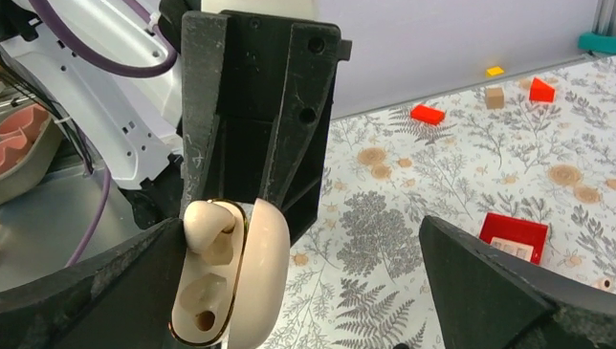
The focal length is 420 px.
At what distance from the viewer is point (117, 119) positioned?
1.478ft

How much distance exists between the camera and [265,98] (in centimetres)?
20.4

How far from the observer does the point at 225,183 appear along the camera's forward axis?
21.3 centimetres

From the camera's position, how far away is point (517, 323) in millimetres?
82

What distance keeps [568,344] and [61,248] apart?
756 millimetres

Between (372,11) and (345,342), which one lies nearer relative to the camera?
(345,342)

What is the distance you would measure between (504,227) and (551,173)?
13.5 centimetres

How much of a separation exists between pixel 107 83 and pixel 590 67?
744 millimetres

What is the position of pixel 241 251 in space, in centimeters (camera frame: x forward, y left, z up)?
(14.9, 2.4, -2.8)

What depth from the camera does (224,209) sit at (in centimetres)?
15.1

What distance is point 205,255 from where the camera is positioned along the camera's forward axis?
0.149 m

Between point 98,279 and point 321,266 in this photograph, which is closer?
point 98,279

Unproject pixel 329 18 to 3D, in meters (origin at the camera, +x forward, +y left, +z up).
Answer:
(0.723, -0.037, 0.272)

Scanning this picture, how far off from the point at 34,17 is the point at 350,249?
0.419 metres

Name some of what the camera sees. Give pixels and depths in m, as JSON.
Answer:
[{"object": "red box", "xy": [512, 233], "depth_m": 0.477}]

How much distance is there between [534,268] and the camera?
95 millimetres

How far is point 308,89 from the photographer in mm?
185

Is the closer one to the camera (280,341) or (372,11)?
(280,341)
